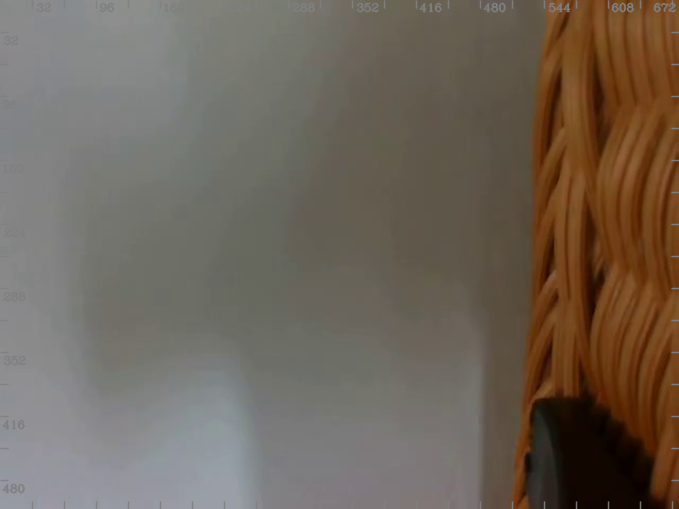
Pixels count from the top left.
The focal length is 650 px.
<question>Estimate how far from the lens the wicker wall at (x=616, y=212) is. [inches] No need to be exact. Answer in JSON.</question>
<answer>{"result_in": 4}</answer>
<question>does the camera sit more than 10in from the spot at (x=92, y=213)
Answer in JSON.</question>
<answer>{"result": false}</answer>
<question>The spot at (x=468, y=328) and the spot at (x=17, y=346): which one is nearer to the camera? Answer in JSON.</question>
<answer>{"result": "spot at (x=17, y=346)"}</answer>
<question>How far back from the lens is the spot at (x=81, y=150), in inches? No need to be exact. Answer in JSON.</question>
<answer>{"result_in": 5}</answer>
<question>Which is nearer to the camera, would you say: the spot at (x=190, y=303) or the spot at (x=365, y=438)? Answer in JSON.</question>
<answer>{"result": "spot at (x=190, y=303)"}</answer>
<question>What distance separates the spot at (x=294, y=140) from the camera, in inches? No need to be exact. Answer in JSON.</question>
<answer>{"result_in": 5}</answer>
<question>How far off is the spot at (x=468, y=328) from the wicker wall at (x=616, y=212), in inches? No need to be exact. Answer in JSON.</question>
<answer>{"result_in": 2}</answer>
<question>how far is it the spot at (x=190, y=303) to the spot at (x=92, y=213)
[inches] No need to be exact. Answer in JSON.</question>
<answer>{"result_in": 1}</answer>
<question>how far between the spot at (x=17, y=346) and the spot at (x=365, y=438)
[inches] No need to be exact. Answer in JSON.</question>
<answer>{"result_in": 3}</answer>
